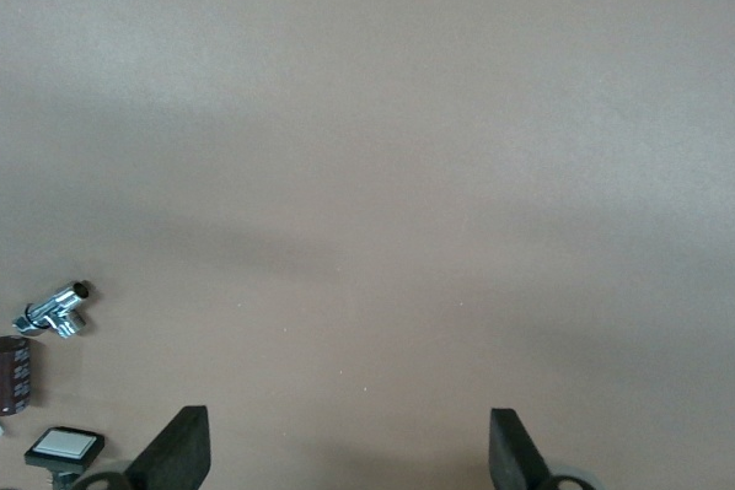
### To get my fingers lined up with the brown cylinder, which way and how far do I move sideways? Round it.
left by 0.29 m

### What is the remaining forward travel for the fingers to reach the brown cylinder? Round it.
0.21 m

